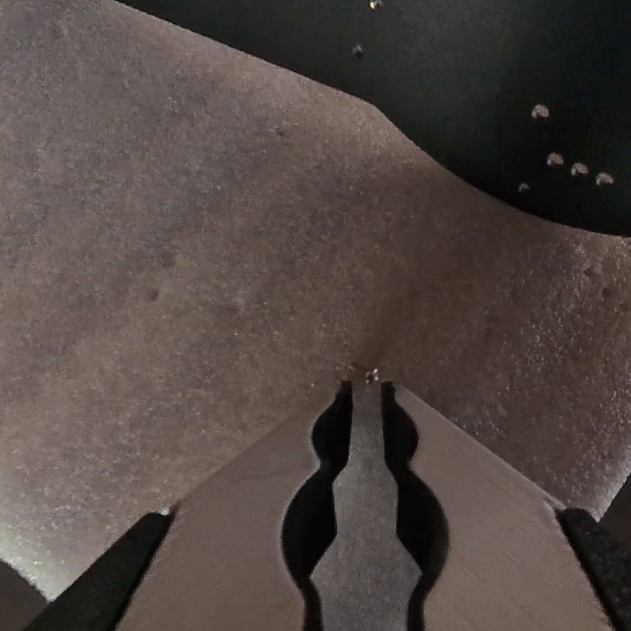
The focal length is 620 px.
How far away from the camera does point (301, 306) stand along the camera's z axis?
0.169 m

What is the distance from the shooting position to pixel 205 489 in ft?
0.320

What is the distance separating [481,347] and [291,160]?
0.079 m

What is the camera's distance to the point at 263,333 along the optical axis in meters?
0.166

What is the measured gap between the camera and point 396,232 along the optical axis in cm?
17.8

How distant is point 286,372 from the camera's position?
160 mm

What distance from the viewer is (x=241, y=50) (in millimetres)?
211

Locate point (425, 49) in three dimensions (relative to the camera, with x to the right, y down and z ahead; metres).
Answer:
(0.028, -0.062, 0.165)

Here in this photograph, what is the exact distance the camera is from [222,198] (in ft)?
0.622

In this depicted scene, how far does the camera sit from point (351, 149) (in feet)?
0.636

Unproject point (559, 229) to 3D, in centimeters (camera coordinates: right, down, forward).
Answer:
(6.8, -2.3, 17.4)

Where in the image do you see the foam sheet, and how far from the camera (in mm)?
(35, 229), 190 mm

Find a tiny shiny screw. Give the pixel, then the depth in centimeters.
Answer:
[371, 372], 15.8 centimeters
